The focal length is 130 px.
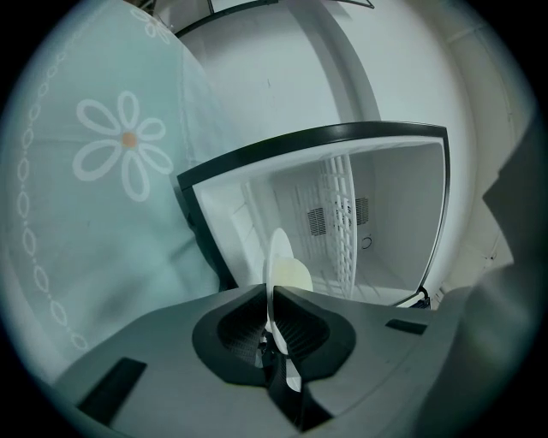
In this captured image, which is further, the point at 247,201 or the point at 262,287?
the point at 247,201

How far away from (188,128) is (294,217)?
33.6 centimetres

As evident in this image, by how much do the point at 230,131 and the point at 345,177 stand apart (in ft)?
1.61

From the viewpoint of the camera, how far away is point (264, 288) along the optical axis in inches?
3.95

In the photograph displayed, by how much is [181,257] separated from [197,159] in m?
0.19

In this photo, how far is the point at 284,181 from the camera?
0.33 meters

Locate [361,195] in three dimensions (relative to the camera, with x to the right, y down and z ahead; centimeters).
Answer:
(25.6, -6.9, 33.3)

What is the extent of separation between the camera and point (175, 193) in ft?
0.54

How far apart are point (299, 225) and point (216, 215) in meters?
0.26

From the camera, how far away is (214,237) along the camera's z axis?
0.17 meters

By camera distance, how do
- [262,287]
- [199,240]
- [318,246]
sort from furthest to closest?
[318,246] → [199,240] → [262,287]

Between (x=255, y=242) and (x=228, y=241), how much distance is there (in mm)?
125

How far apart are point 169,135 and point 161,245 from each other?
0.577 feet

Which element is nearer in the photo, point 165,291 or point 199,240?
point 165,291

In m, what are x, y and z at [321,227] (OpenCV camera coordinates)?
(0.142, 0.027, 0.375)

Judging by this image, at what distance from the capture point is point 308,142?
12.4 centimetres

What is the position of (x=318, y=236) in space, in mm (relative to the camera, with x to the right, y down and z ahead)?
(138, 54, 385)

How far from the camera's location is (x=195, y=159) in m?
0.22

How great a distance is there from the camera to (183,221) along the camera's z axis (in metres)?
0.17

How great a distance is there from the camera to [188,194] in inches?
5.93

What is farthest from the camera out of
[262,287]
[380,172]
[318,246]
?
[318,246]

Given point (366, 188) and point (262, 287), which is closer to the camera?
point (262, 287)

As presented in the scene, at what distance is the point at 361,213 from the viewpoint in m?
0.35
